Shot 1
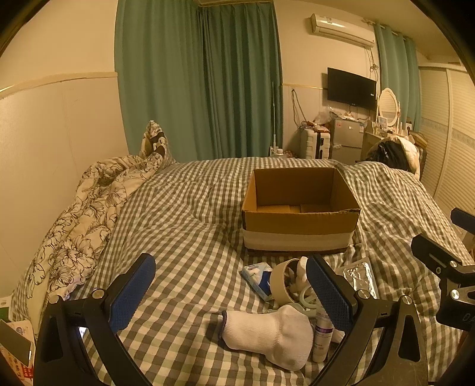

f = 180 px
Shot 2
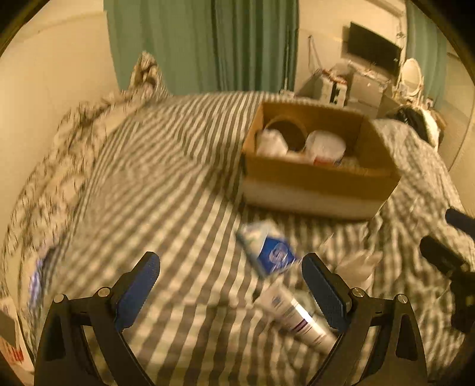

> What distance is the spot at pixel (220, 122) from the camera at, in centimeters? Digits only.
43.2
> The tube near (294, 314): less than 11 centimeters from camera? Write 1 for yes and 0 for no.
0
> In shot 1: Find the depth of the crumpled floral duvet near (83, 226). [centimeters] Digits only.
38.0
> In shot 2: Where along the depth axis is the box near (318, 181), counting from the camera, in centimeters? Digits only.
20.3
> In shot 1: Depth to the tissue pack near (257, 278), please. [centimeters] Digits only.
29.0
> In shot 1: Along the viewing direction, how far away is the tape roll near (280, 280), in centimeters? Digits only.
25.4
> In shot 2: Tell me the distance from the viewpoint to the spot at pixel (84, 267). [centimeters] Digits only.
12.2
